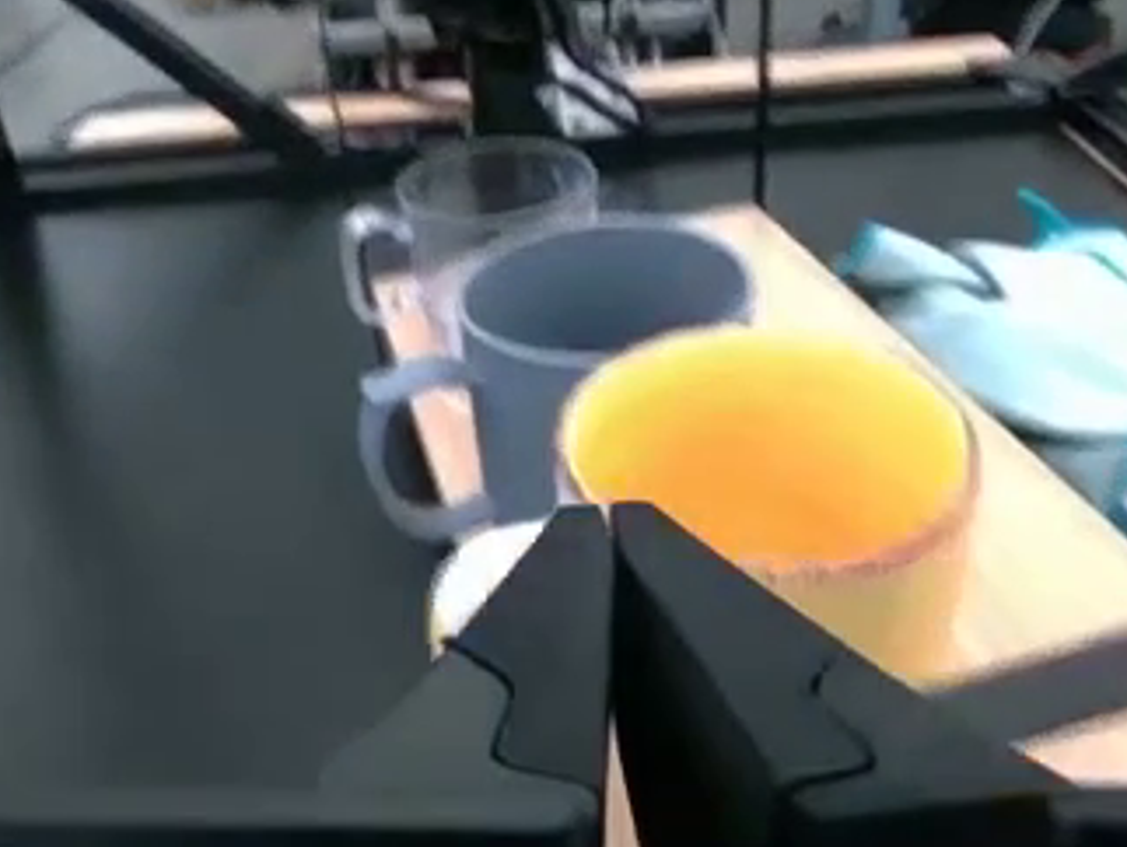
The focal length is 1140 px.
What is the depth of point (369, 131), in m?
0.764
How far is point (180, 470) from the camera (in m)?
0.494
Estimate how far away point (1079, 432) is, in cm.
41.7
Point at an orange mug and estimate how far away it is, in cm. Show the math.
Location: (792, 442)
Edge pixels: (618, 358), (968, 558)
Span in the image = √((968 − 618)² + (558 − 358)²) = 403 px
Real span ≈ 8.4 cm
Depth = focal length × real span ÷ span in the image = 1140 × 8.4 ÷ 403 = 23.8 cm
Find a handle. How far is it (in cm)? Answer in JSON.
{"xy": [390, 390], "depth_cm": 31.2}
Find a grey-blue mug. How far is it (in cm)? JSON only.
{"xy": [582, 292], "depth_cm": 35.7}
